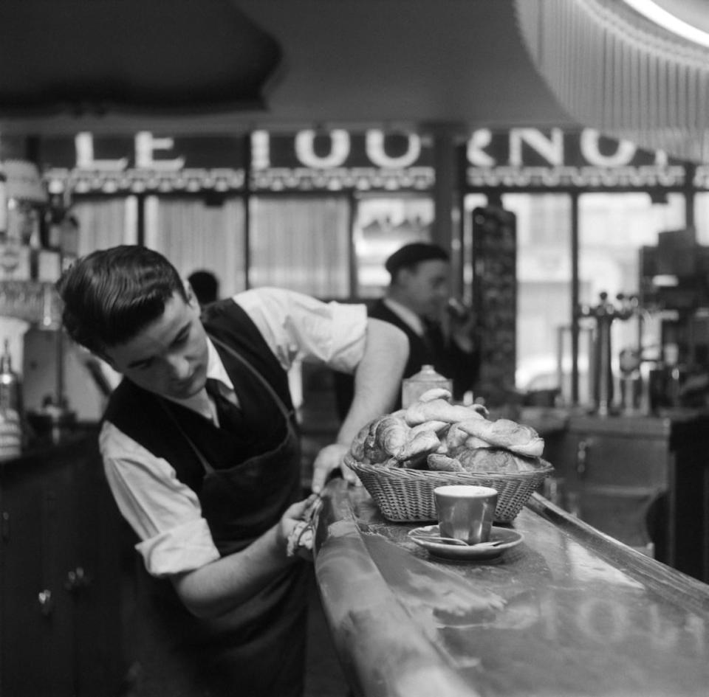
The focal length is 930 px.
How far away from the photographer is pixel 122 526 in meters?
4.71

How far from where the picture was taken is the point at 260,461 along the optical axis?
2.14m

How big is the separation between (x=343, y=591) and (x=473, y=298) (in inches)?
281

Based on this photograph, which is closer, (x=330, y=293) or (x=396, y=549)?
(x=396, y=549)

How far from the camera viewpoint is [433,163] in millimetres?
8391

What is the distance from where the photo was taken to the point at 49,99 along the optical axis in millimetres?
7199

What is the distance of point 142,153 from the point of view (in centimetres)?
863

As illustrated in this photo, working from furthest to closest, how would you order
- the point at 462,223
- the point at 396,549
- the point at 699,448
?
the point at 462,223 → the point at 699,448 → the point at 396,549

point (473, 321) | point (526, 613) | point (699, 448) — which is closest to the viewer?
point (526, 613)

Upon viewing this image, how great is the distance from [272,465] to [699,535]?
2.97m

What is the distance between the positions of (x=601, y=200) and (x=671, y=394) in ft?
13.2

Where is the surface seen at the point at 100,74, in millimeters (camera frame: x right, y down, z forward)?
(-1772, -1908, 6492)

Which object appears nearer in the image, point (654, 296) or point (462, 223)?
point (654, 296)

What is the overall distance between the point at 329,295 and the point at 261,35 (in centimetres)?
314

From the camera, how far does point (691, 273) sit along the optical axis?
5.72 metres

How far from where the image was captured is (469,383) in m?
5.46

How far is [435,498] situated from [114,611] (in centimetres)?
306

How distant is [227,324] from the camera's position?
223 centimetres

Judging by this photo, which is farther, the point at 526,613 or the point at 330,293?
the point at 330,293

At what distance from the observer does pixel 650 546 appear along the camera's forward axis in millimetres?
2844

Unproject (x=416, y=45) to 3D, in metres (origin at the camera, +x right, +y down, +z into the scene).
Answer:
(0.39, -1.94, 5.95)

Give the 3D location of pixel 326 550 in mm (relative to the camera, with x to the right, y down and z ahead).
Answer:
(-36, 256, 1178)

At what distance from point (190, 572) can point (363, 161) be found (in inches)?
277
